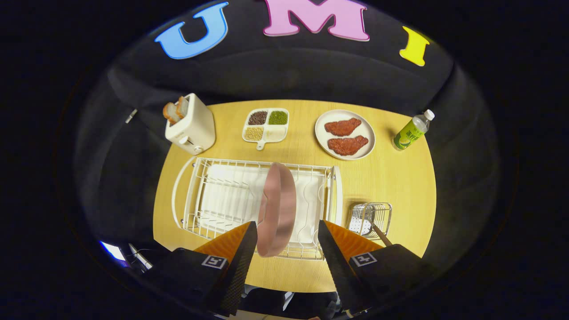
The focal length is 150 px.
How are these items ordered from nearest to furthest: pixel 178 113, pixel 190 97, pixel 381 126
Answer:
pixel 178 113
pixel 190 97
pixel 381 126

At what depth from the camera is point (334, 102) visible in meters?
0.592

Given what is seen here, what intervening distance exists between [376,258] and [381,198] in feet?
1.255

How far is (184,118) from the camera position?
1.118 feet

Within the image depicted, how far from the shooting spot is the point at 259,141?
0.474 metres

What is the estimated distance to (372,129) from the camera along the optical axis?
17.01 inches

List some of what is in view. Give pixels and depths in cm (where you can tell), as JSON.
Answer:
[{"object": "upright pink plate", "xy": [277, 208]}, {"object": "dish rack", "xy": [222, 196], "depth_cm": 40.4}]

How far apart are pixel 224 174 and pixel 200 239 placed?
10.80 inches

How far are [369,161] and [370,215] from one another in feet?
0.639

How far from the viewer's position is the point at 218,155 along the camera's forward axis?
18.73 inches

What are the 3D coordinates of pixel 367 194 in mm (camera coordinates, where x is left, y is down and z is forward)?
(-233, 96, 373)

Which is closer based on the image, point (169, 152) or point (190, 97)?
point (190, 97)

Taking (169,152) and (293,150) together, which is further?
(169,152)

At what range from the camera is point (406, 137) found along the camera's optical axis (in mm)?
351

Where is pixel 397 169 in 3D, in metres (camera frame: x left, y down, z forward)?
(-0.370, 0.014, 0.392)

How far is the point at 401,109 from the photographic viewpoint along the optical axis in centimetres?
53.2

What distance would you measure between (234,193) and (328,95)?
587 millimetres

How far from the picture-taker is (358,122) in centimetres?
46.3
